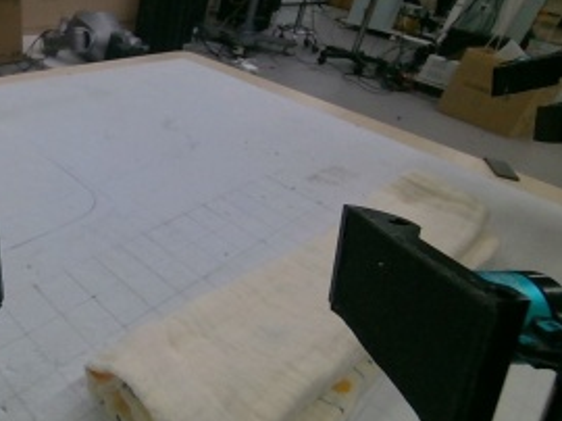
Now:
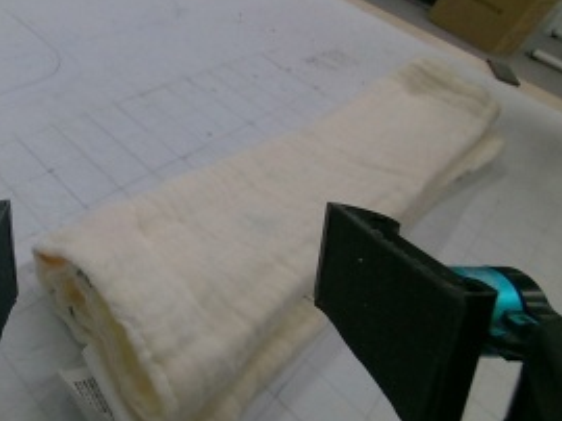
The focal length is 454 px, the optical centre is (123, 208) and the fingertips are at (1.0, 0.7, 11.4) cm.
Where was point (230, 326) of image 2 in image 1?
out of view
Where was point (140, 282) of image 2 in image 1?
[173, 391]
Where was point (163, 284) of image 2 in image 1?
[192, 392]
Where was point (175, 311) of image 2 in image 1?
[204, 415]
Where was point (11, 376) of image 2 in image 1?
out of view
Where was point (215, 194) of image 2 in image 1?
[232, 310]
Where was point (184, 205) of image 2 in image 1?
[206, 321]
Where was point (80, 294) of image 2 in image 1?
[125, 404]
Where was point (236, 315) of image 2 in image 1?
[255, 417]
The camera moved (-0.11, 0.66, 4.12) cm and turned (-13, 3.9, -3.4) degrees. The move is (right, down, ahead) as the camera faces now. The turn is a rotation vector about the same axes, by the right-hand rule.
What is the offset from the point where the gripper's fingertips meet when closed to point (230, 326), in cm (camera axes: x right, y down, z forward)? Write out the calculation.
In image 1: out of view, so can't triangulate
Depth ≈ 12.9 cm
Right of the camera = (x − centre x) × depth ÷ focal length = (230 − 123) × 12.9 ÷ 454 = 3.0 cm
Down from the camera = (y − centre y) × depth ÷ focal length = (326 − 208) × 12.9 ÷ 454 = 3.4 cm
Offset = (right, down, depth) − fingertips = (3.0, 3.4, 12.9) − (1.0, 0.7, 11.4) = (2.0, 2.7, 1.5) cm
Between the fingers? no
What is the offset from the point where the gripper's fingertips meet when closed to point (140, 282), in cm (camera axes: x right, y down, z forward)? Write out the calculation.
In image 1: (173, 391)
Lens distortion: small
Without the rotation = (173, 391) rotated by (13, -3.9, 3.4) degrees = (132, 281)
Parallax in x = 132 − 140 = -8 px, too small to triangulate
Depth ≈ 12.7 cm
Right of the camera = (x − centre x) × depth ÷ focal length = (140 − 123) × 12.7 ÷ 454 = 0.5 cm
Down from the camera = (y − centre y) × depth ÷ focal length = (282 − 208) × 12.7 ÷ 454 = 2.1 cm
Offset = (right, down, depth) − fingertips = (0.5, 2.1, 12.7) − (1.0, 0.7, 11.4) = (-0.5, 1.4, 1.3) cm
Between the fingers? maybe
